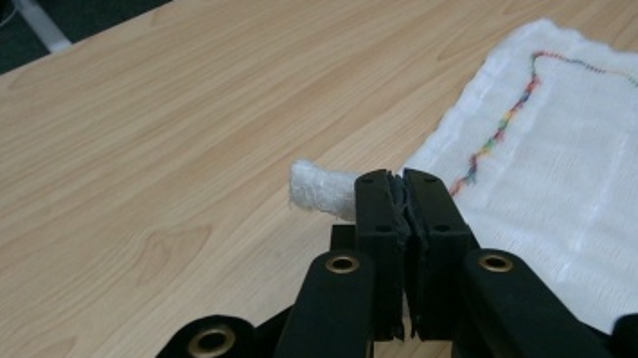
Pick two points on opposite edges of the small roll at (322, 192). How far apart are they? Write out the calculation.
Actual span: about 1.4 cm
Edge pixels: (318, 211), (328, 171)
Apparent span = sqrt((328 - 318)^2 + (211 - 171)^2) = 41 px
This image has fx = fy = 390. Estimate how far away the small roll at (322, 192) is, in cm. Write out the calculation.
Distance from the camera = focal length * actual span / apparent span = 390 * 1.4 / 41 = 13.3 cm
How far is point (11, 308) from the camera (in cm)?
15.8
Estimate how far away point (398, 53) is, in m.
0.26
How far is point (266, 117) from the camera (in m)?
0.22
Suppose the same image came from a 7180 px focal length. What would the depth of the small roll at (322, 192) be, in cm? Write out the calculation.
Distance from the camera = focal length * actual span / apparent span = 7180 * 1.4 / 41 = 245.2 cm
